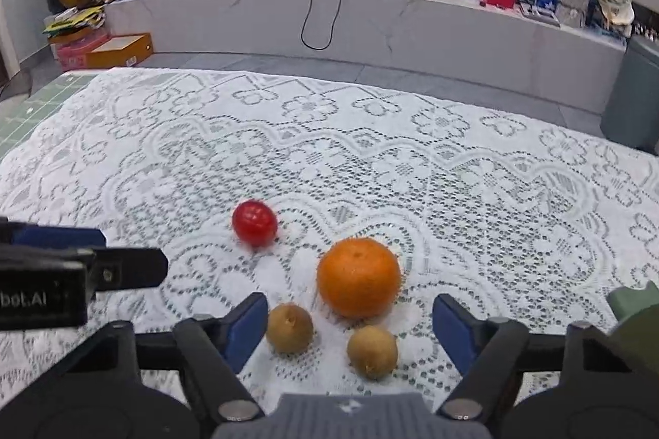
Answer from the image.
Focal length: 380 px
Q: What displacement of the orange @ (359, 284), in camera-frame left/right, up/down and forward/back, would make it coincide with the red fruit @ (255, 223)? [centimetres] Round it.
A: left 7 cm, then up 3 cm, then forward 5 cm
Q: Fingers open to 6.3 cm. Is the red fruit @ (255, 223) narrow enough for them?
A: yes
